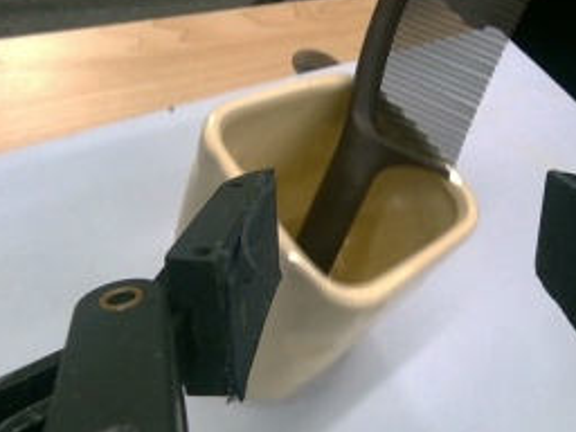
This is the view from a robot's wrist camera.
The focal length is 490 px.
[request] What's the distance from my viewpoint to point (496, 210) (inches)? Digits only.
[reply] 13.5
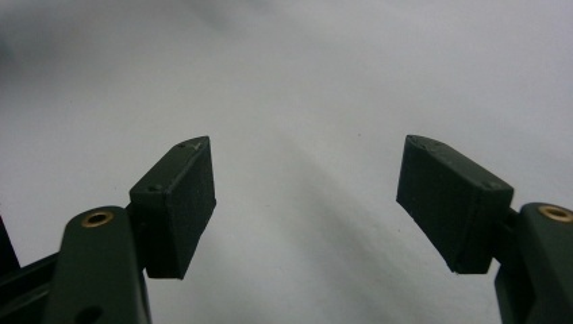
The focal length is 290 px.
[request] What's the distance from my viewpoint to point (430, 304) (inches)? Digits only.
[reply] 5.0
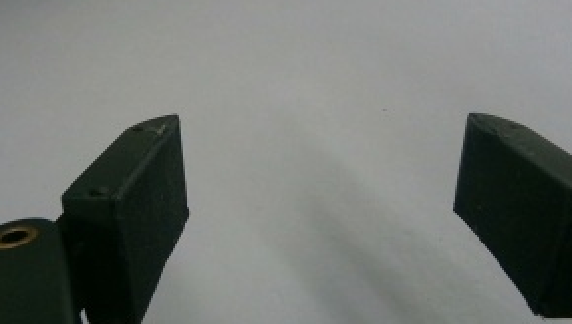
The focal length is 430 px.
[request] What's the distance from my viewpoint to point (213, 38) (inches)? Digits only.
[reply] 8.5
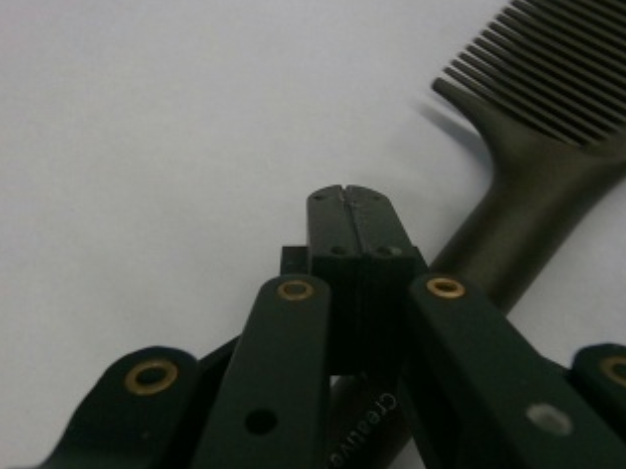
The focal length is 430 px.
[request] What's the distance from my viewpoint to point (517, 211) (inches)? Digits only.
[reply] 3.7
